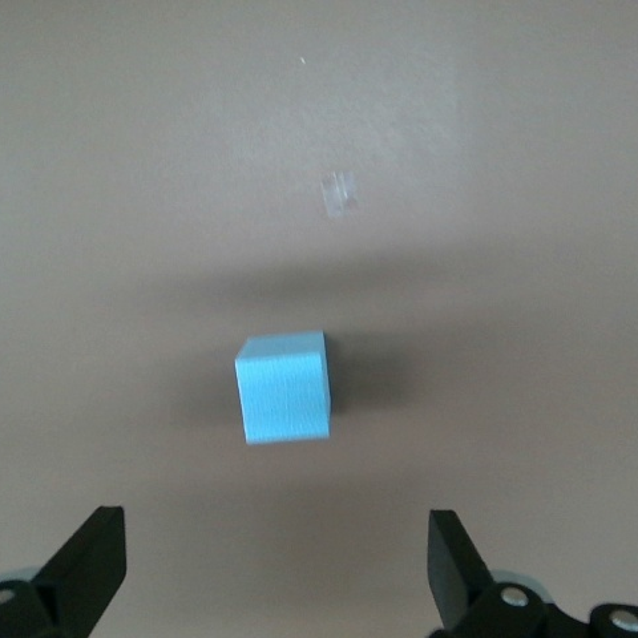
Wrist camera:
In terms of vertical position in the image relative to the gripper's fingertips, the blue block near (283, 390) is further up.
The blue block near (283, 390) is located 186 millimetres from the end effector's fingertips.
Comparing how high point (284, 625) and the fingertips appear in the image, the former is lower.
